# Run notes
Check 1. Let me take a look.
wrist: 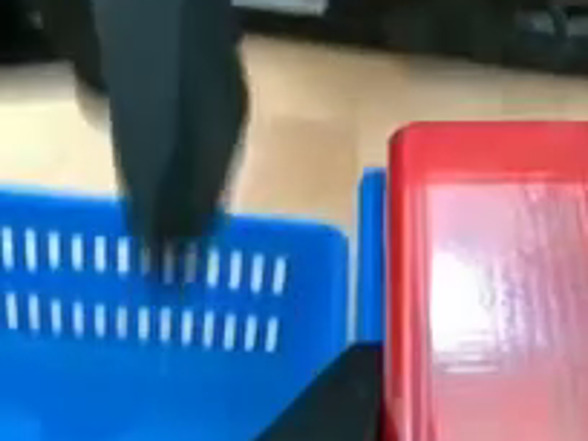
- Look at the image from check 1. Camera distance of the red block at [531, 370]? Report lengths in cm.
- Around 8.5 cm.
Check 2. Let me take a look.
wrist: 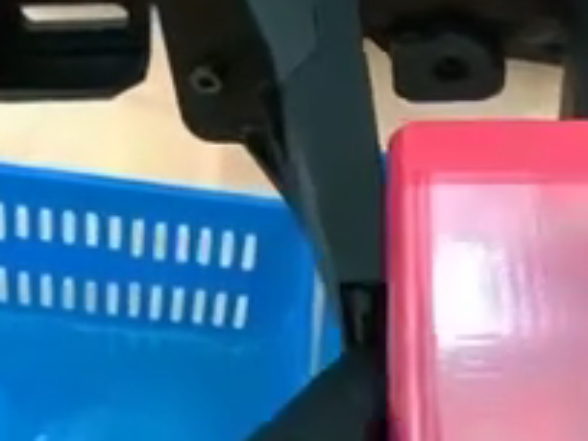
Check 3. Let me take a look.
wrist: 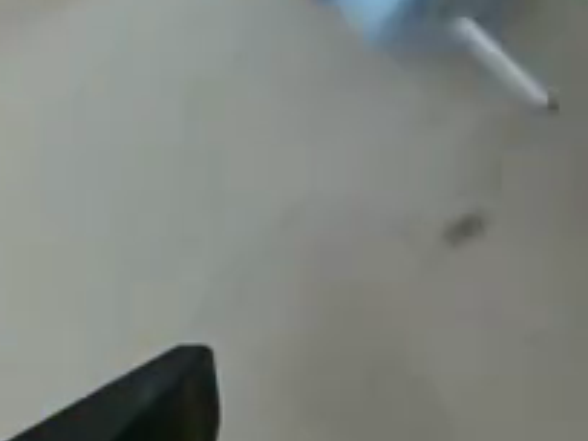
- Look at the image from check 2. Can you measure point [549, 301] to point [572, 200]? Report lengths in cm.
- Around 1.4 cm.
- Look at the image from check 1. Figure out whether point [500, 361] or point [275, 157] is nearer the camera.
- Point [500, 361].
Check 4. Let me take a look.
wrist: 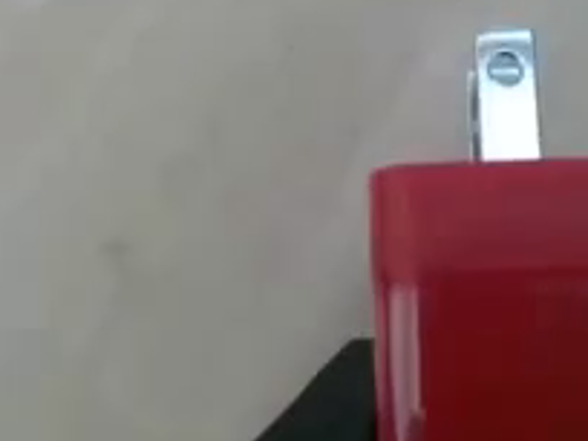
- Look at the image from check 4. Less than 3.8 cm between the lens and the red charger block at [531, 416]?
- No.
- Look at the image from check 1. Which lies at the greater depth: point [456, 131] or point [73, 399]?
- Point [73, 399].
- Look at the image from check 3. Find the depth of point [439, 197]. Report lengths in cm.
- Around 11.6 cm.
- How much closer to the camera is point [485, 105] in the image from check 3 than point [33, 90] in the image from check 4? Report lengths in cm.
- 2.3 cm.
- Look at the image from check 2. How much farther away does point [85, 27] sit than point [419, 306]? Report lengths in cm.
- Around 9.2 cm.
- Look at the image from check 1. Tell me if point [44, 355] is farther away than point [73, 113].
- No.
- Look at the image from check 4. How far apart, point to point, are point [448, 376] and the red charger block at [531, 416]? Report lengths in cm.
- Around 0.7 cm.
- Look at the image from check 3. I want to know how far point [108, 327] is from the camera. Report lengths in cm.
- Around 13.3 cm.
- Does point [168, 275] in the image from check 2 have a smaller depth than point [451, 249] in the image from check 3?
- No.
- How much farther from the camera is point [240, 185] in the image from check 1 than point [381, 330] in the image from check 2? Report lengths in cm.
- 28.4 cm.
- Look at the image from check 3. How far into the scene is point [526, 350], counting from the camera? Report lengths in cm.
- Around 11.4 cm.
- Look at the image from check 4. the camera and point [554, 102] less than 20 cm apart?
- Yes.
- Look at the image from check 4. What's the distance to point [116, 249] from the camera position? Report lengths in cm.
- Around 13.2 cm.
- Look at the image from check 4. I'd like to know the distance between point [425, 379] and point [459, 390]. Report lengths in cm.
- Around 0.3 cm.
